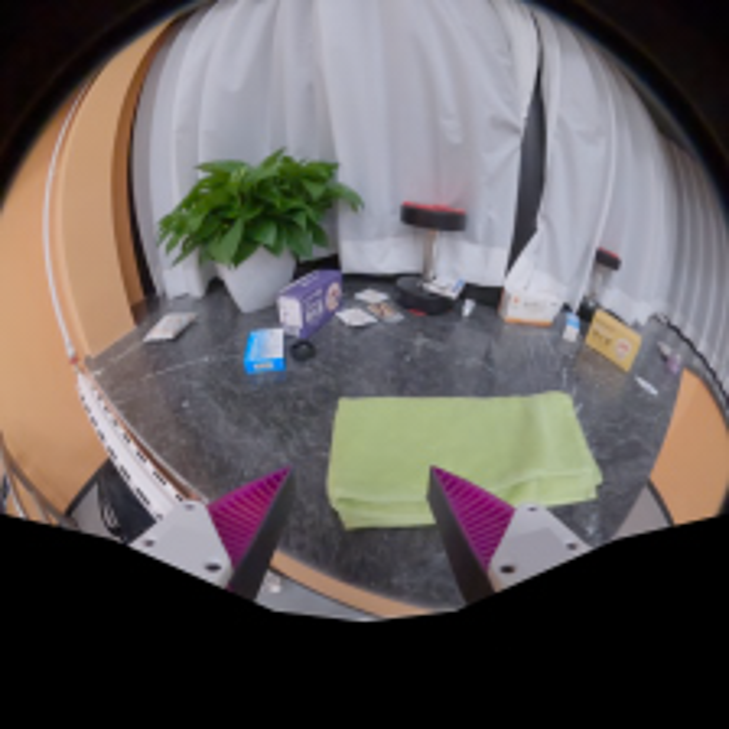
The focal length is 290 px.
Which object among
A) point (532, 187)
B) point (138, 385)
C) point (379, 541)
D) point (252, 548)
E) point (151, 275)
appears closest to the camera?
point (252, 548)

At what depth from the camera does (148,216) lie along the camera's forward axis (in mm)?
608

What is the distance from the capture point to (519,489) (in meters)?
0.277

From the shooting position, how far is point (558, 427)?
0.349 meters

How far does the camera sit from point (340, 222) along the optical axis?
685 millimetres

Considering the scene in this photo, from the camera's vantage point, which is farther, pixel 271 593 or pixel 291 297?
pixel 271 593

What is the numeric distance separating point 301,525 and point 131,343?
0.664m

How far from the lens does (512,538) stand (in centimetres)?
7.6

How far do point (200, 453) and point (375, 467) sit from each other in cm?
24.6

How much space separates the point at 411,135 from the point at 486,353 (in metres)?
0.541

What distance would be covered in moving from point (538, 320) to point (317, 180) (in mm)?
675

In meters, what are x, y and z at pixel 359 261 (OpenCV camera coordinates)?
(-0.015, -0.287, 0.772)

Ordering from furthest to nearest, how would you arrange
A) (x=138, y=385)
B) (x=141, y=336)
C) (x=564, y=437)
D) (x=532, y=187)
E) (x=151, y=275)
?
1. (x=151, y=275)
2. (x=141, y=336)
3. (x=532, y=187)
4. (x=138, y=385)
5. (x=564, y=437)

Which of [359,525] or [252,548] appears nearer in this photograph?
[252,548]

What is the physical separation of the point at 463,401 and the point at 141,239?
1.045 metres

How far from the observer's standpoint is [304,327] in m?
0.574

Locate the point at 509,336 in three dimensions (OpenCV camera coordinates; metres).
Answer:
(0.349, -0.064, 0.626)

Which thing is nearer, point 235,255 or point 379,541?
point 379,541

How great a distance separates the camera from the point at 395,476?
0.306 metres

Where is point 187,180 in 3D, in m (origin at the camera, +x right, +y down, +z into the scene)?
(-0.478, -0.492, 0.525)

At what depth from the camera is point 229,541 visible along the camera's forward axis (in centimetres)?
7.7

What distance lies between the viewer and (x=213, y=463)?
330 millimetres

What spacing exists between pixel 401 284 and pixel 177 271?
0.697 metres
